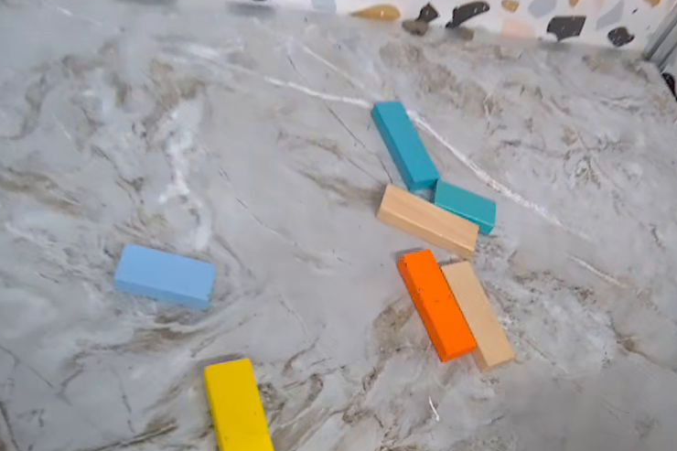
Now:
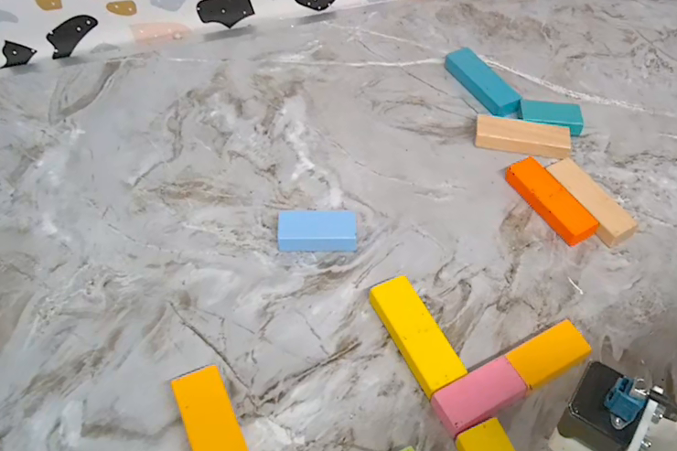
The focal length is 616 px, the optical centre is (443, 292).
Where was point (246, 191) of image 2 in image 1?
[97, 203]
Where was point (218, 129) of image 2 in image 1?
[87, 114]
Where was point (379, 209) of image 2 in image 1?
[247, 266]
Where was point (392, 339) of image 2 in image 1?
[213, 432]
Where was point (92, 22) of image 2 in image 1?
out of view
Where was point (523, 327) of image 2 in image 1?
[365, 445]
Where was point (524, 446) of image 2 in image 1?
out of view
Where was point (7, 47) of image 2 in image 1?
out of view
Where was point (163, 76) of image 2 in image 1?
[39, 27]
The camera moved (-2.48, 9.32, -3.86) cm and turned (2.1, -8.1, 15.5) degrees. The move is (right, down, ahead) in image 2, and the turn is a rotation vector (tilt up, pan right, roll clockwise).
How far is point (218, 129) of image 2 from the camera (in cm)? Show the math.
In image 1: (87, 114)
Lens distortion: small, but non-square pixels can throw off triangulation
Depth ~ 53.9 cm
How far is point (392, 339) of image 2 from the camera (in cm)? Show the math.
In image 1: (213, 432)
Lens distortion: small, but non-square pixels can throw off triangulation
Depth ~ 44.2 cm
